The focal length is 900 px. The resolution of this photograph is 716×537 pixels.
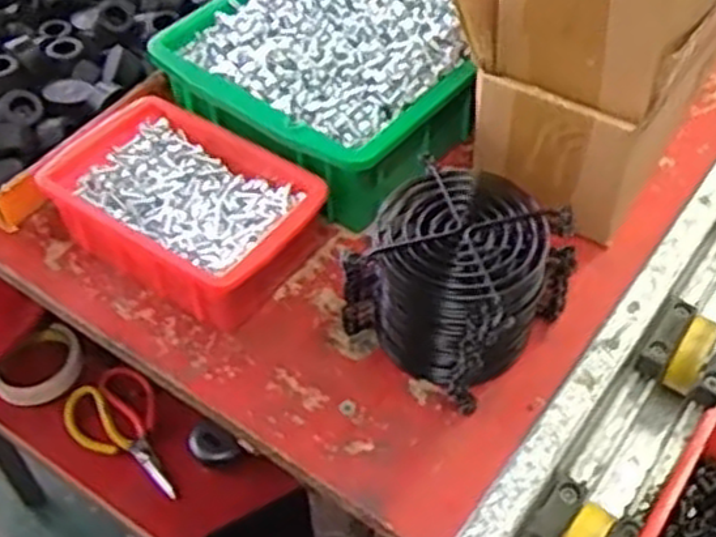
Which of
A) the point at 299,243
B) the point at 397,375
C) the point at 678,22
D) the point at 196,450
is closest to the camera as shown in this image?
the point at 678,22

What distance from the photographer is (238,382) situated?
1.619 ft

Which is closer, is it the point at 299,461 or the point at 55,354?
the point at 299,461

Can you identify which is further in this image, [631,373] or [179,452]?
[179,452]

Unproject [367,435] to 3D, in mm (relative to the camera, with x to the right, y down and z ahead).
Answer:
(5, 87, 468)

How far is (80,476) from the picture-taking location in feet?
3.018

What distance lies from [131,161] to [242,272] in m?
0.123

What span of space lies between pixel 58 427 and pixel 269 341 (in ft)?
1.699

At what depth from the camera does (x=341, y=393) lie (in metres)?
0.486

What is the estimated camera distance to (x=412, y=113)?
52.6cm

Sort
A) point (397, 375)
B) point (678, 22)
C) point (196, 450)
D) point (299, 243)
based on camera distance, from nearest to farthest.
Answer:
point (678, 22) < point (397, 375) < point (299, 243) < point (196, 450)

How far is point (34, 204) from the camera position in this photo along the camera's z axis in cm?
57.0

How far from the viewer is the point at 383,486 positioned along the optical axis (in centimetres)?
45.2

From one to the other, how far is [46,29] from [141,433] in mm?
432

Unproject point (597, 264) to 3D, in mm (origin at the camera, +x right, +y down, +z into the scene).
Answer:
(146, -2, 540)

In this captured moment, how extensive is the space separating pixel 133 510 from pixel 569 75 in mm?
625

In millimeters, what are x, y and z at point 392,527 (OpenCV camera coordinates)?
(17, 126, 440)

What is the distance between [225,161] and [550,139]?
7.76 inches

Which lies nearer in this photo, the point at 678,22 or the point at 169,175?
the point at 678,22

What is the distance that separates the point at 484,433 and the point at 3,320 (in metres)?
0.644

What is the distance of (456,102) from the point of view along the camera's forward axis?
566 millimetres

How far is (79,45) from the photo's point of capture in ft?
2.081

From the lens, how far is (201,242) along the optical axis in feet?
1.660
